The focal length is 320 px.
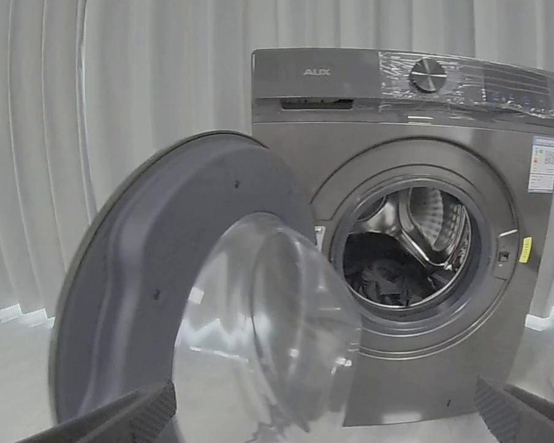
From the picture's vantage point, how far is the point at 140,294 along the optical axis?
20.5cm

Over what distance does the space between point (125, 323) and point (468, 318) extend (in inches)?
26.17

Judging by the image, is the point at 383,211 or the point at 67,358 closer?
the point at 67,358

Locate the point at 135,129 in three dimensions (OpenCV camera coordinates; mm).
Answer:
(-459, -292, 966)

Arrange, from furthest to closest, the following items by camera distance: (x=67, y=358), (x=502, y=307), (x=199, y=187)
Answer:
(x=502, y=307)
(x=199, y=187)
(x=67, y=358)

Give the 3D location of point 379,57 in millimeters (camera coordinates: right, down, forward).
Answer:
(167, -281, 484)

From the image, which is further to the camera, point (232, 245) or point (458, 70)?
point (458, 70)

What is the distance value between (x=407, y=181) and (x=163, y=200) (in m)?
0.443

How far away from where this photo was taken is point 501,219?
53.4 centimetres

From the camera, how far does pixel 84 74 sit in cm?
92.6

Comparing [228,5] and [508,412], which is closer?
[508,412]

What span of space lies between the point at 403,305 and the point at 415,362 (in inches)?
5.30

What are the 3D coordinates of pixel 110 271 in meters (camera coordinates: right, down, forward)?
(-0.113, 0.033, 0.204)

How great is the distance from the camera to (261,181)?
34.9 centimetres

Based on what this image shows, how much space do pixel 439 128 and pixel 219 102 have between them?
0.669m

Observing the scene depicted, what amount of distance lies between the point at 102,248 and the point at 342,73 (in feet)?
1.486

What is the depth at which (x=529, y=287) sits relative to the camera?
557 mm

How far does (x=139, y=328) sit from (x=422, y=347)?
622 mm

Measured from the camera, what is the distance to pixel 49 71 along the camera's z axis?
93.9 cm

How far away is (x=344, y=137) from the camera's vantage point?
1.722 ft

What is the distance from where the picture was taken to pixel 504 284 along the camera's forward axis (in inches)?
22.26

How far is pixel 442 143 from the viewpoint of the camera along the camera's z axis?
0.511 meters

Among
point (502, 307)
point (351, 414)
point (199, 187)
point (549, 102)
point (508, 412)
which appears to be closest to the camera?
point (508, 412)
